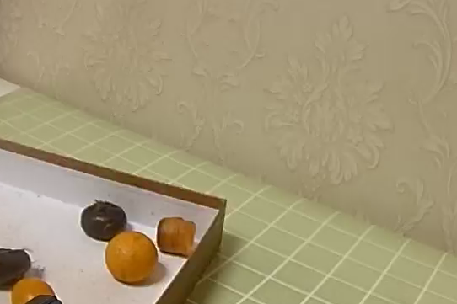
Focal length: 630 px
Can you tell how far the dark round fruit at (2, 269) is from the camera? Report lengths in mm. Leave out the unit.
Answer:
417
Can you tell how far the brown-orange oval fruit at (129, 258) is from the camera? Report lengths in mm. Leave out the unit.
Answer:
457
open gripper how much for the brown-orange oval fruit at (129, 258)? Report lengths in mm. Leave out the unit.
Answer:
40
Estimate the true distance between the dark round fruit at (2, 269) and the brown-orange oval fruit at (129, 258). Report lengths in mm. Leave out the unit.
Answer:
95
